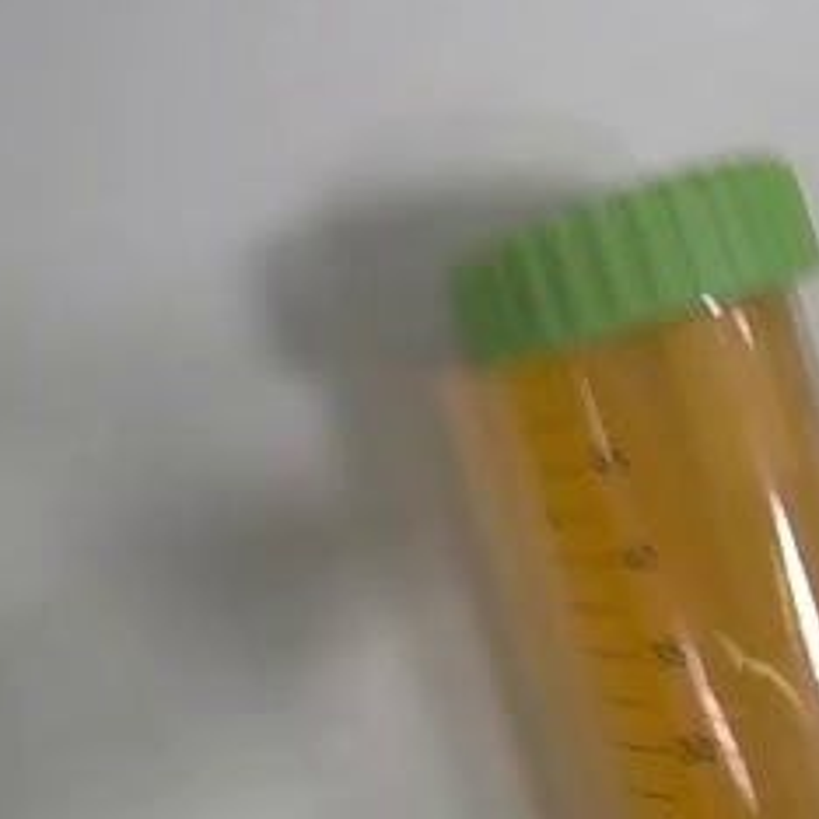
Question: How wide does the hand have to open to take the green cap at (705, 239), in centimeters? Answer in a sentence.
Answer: To grasp the green cap at (705, 239), the gripper must open about 1.2 cm.

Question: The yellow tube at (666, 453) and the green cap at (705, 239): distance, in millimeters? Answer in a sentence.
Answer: Measured point to point, the yellow tube at (666, 453) and the green cap at (705, 239) are 19 mm apart.

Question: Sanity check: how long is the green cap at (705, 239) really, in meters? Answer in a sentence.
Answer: The true length of the green cap at (705, 239), not its pixel size, is 0.033 m.

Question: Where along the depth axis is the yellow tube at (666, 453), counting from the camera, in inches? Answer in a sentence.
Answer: The yellow tube at (666, 453) has a depth from the camera of 4.9 in.

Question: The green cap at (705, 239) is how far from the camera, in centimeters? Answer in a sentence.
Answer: The range from the camera to the green cap at (705, 239) is 12.2 cm.

